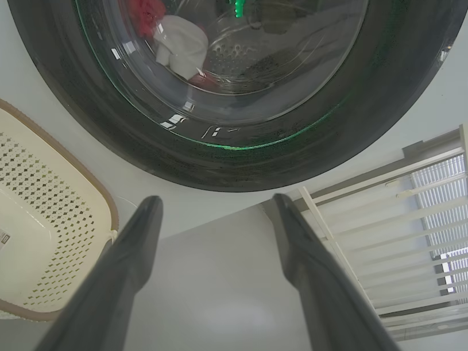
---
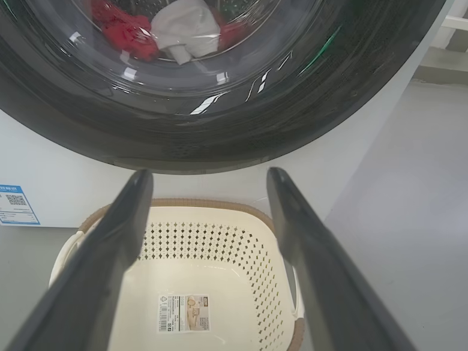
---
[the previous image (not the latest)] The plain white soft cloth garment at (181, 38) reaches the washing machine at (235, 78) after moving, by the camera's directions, 0.083 m right, 0.055 m down and 0.021 m forward.
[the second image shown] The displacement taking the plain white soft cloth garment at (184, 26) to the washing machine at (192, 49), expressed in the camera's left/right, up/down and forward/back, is 0.010 m right, 0.028 m down and 0.012 m forward.
